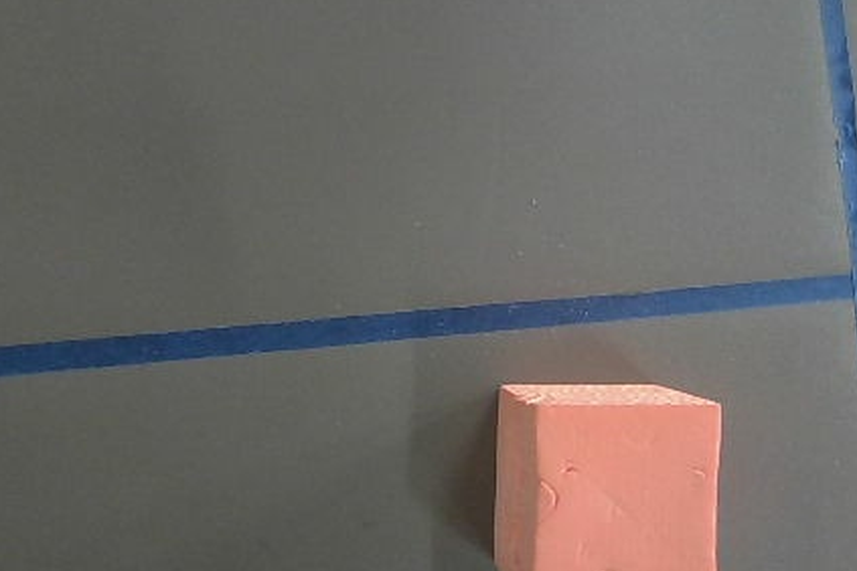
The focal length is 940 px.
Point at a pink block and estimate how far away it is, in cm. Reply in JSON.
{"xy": [604, 468], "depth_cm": 28.0}
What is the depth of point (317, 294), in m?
0.326
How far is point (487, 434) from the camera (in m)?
0.334
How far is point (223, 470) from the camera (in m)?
0.317
